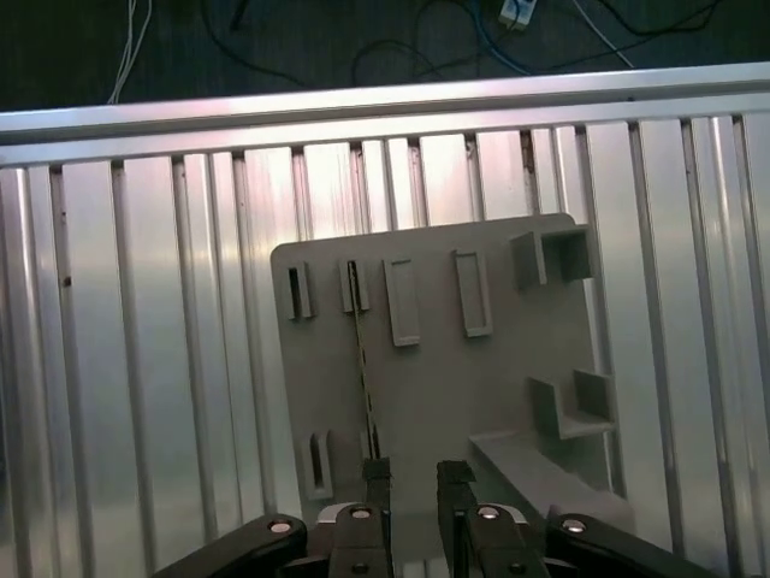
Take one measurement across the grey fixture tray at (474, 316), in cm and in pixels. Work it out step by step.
Real span ~ 20.3 cm
Edges: (288, 387), (589, 349)
Apparent span = sqrt((589 - 288)**2 + (387 - 349)**2) = 303 px
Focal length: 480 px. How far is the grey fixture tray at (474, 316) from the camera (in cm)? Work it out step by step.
Distance = focal length * real span / apparent span = 480 * 20.3 / 303 = 32.2 cm
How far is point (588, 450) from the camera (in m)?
0.320
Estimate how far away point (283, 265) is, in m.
0.293
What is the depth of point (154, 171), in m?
0.316
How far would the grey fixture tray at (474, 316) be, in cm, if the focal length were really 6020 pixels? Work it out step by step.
Distance = focal length * real span / apparent span = 6020 * 20.3 / 303 = 403.3 cm
